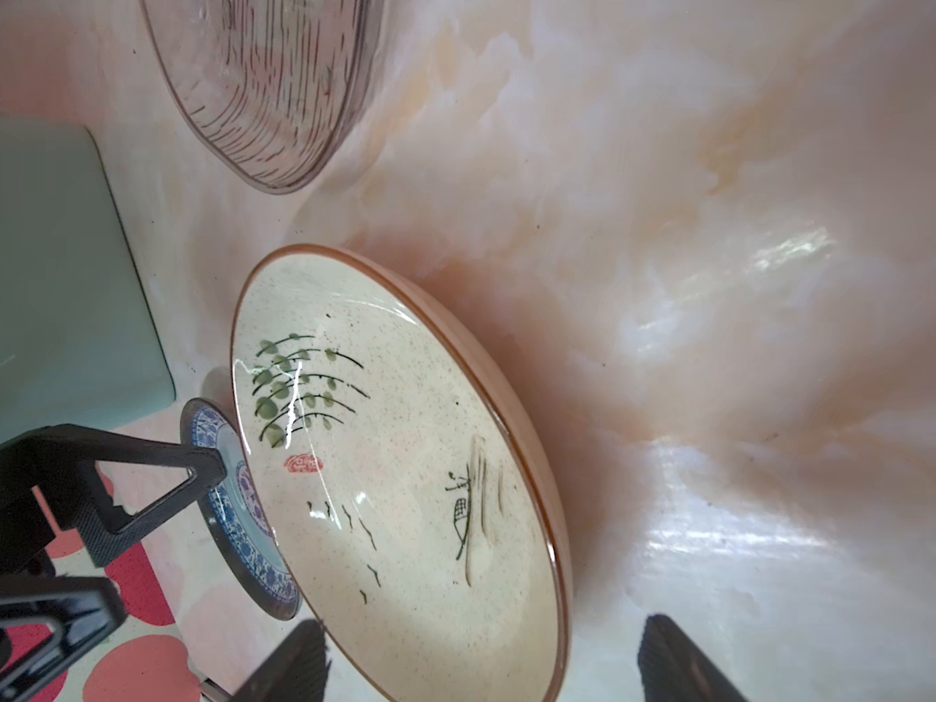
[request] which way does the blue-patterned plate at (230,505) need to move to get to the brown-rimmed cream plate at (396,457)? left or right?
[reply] right
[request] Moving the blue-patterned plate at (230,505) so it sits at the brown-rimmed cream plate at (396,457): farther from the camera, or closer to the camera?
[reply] closer
